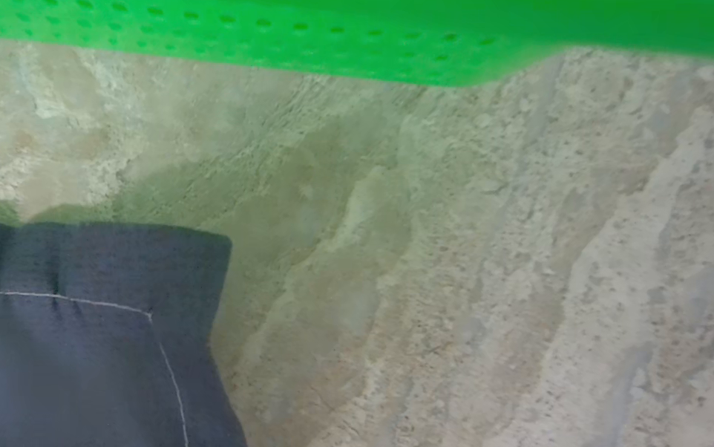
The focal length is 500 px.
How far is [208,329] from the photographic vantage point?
0.436 feet

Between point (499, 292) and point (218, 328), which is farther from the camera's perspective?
point (499, 292)

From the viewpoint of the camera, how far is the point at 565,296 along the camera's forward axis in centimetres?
16.1

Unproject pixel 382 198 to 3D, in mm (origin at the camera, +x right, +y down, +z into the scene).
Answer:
(5, -6, 152)

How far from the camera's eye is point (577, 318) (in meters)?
0.161

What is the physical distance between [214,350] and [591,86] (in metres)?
0.129

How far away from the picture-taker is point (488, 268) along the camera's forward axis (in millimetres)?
157

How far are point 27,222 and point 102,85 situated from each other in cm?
4.4

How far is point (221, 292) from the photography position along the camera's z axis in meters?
0.136

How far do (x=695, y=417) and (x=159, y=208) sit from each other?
15.6cm

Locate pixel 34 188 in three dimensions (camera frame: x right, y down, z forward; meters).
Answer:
(-0.092, -0.010, 0.126)

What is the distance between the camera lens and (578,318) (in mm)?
161

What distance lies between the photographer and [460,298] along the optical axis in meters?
0.153

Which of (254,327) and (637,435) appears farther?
(637,435)

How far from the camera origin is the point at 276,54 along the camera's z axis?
5.19 inches

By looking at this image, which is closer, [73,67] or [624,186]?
[73,67]

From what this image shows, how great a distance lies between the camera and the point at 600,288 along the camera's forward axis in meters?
0.164

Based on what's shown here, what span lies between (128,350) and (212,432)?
3.2cm

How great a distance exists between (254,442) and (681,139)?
0.144 metres

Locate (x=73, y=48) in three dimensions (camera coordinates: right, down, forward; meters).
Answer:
(-0.083, -0.049, 0.134)

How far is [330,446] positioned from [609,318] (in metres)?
0.084
